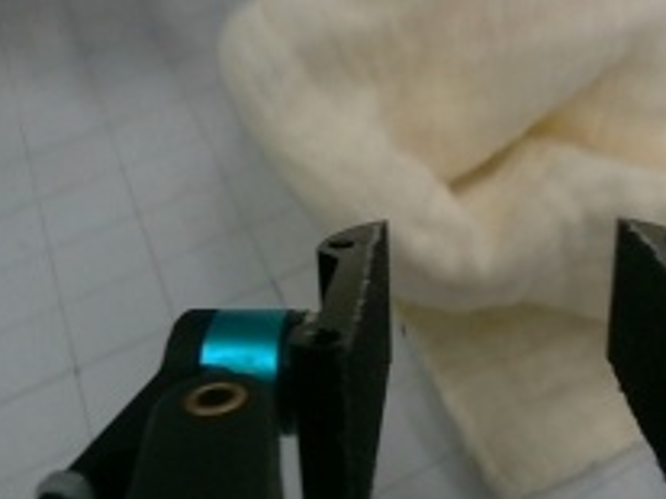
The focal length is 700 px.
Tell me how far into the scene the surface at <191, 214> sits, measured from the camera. Around 19.0 cm.
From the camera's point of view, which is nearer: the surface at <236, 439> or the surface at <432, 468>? The surface at <236, 439>.
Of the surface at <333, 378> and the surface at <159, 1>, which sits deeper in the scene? The surface at <159, 1>.
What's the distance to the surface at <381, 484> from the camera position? Around 13.6 cm.
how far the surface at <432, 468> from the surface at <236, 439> Around 8.3 cm.
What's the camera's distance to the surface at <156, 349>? Around 16.6 cm.
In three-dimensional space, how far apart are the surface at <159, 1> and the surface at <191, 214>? Around 10.6 cm.
